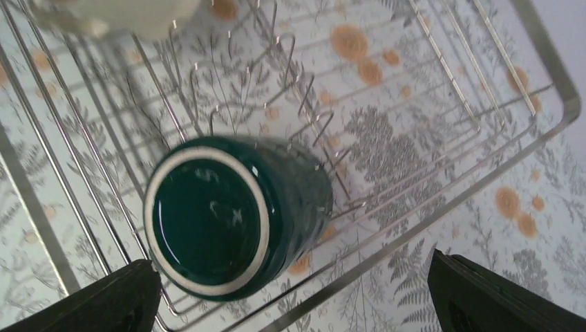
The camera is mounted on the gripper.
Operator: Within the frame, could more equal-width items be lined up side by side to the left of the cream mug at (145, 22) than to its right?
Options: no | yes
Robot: no
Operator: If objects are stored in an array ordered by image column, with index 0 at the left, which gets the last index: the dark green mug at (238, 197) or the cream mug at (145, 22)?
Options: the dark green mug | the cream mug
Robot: the dark green mug
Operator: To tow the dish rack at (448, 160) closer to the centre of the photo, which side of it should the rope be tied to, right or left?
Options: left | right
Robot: left
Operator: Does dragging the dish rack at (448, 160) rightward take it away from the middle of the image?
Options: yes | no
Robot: yes
